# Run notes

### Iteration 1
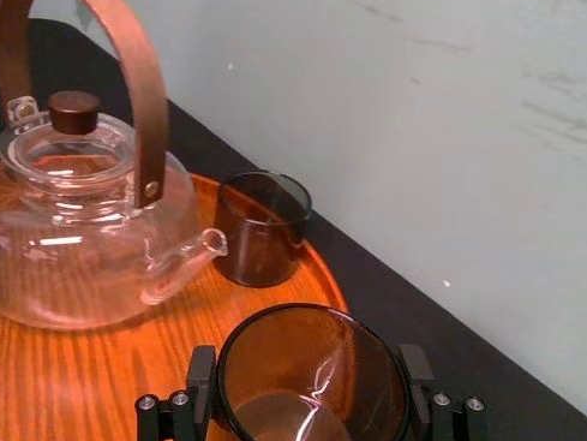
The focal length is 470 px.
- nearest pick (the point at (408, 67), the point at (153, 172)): The point at (153, 172).
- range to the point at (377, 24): 342 mm.

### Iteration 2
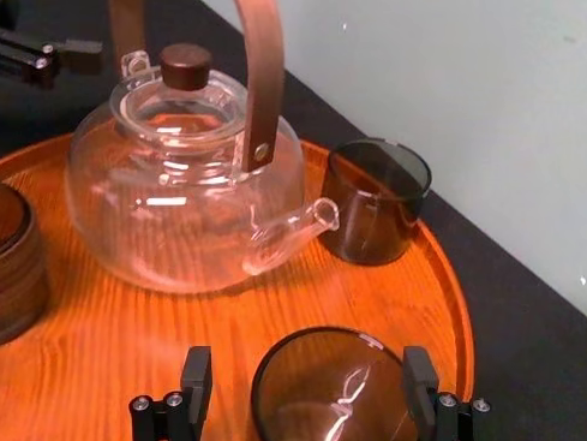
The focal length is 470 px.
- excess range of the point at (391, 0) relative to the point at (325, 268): 81 mm.

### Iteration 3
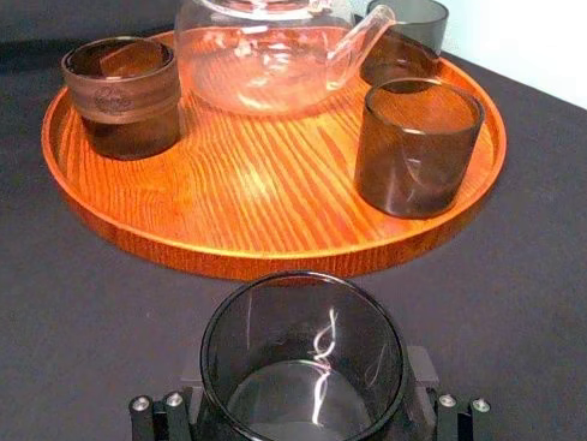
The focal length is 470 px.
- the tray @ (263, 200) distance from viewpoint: 290 mm.
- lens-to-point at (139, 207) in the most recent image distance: 280 mm.
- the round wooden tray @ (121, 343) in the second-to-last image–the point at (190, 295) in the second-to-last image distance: 47 mm.

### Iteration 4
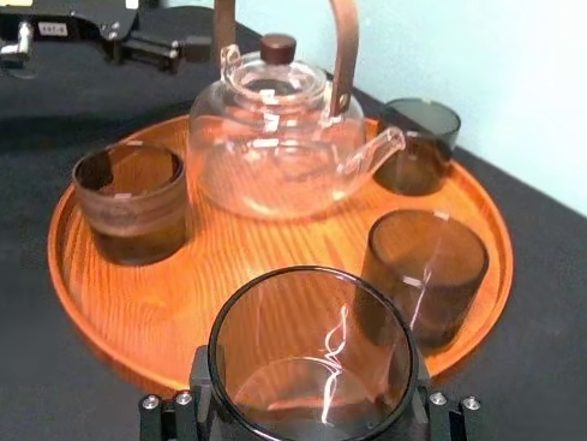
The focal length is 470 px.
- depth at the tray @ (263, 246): 342 mm.
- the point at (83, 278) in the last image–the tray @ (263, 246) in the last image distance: 122 mm.
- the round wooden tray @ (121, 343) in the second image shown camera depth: 250 mm.
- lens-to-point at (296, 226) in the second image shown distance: 232 mm.
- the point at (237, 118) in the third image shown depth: 361 mm.
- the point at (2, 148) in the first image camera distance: 258 mm.
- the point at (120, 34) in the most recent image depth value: 330 mm.
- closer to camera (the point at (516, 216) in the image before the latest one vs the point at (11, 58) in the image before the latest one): The point at (516, 216) in the image before the latest one.
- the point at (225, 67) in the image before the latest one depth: 336 mm.
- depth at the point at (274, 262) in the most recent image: 329 mm.
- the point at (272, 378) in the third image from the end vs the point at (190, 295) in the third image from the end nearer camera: The point at (272, 378) in the third image from the end.
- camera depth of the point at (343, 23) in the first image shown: 364 mm.
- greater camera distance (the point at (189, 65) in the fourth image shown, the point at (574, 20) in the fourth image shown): The point at (189, 65) in the fourth image shown.
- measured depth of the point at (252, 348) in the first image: 189 mm.
